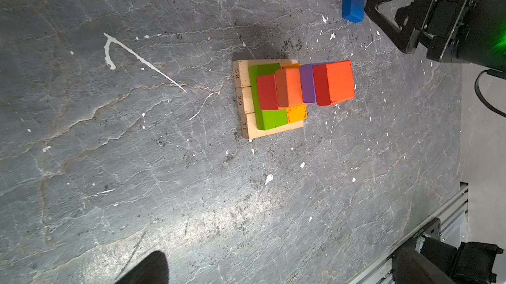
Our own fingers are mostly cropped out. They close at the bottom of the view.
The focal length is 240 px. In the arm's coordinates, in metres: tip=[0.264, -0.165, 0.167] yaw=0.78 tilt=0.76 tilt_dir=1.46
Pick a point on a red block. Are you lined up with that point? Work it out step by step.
Red block: pixel (266, 81)
Going straight down, the gripper lands at: (179, 184)
Gap right in the image ~ 0.063 m
Gap up in the image ~ 0.088 m
Image right, in the arm's axes = (cos(yaw), sin(yaw)) = (cos(0.78), sin(0.78)) = (0.711, 0.703)
Image up, in the arm's axes = (-sin(yaw), cos(yaw)) = (-0.703, 0.711)
Move = gap right * image right + gap up * image up = 0.063 * (0.711, 0.703) + 0.088 * (-0.703, 0.711) = (-0.017, 0.107) m
New position = tip + move = (0.264, -0.165) + (-0.017, 0.107) = (0.247, -0.058) m
Distance to move = sqrt((-0.017)**2 + 0.107**2) = 0.108 m
Lined up (within 0.02 m)? 0.108 >= 0.02, so no
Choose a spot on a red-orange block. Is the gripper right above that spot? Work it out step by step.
Red-orange block: pixel (332, 75)
Going straight down, the gripper lands at: (179, 184)
Gap right in the image ~ 0.085 m
Gap up in the image ~ 0.086 m
Image right, in the arm's axes = (cos(yaw), sin(yaw)) = (cos(0.78), sin(0.78)) = (0.711, 0.703)
Image up, in the arm's axes = (-sin(yaw), cos(yaw)) = (-0.703, 0.711)
Move = gap right * image right + gap up * image up = 0.085 * (0.711, 0.703) + 0.086 * (-0.703, 0.711) = (0.000, 0.121) m
New position = tip + move = (0.264, -0.165) + (0.000, 0.121) = (0.264, -0.044) m
Distance to move = sqrt(0.000**2 + 0.121**2) = 0.121 m
Lined up (within 0.02 m)? 0.121 >= 0.02, so no
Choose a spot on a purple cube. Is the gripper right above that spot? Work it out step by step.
Purple cube: pixel (306, 68)
Going straight down, the gripper lands at: (179, 184)
Gap right in the image ~ 0.077 m
Gap up in the image ~ 0.093 m
Image right, in the arm's axes = (cos(yaw), sin(yaw)) = (cos(0.78), sin(0.78)) = (0.711, 0.703)
Image up, in the arm's axes = (-sin(yaw), cos(yaw)) = (-0.703, 0.711)
Move = gap right * image right + gap up * image up = 0.077 * (0.711, 0.703) + 0.093 * (-0.703, 0.711) = (-0.011, 0.120) m
New position = tip + move = (0.264, -0.165) + (-0.011, 0.120) = (0.253, -0.045) m
Distance to move = sqrt((-0.011)**2 + 0.120**2) = 0.121 m
Lined up (within 0.02 m)? 0.121 >= 0.02, so no
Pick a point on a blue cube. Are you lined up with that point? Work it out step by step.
Blue cube: pixel (352, 1)
Going straight down, the gripper lands at: (179, 184)
Gap right in the image ~ 0.219 m
Gap up in the image ~ 0.207 m
Image right, in the arm's axes = (cos(yaw), sin(yaw)) = (cos(0.78), sin(0.78)) = (0.711, 0.703)
Image up, in the arm's axes = (-sin(yaw), cos(yaw)) = (-0.703, 0.711)
Move = gap right * image right + gap up * image up = 0.219 * (0.711, 0.703) + 0.207 * (-0.703, 0.711) = (0.010, 0.301) m
New position = tip + move = (0.264, -0.165) + (0.010, 0.301) = (0.274, 0.136) m
Distance to move = sqrt(0.010**2 + 0.301**2) = 0.301 m
Lined up (within 0.02 m)? 0.301 >= 0.02, so no
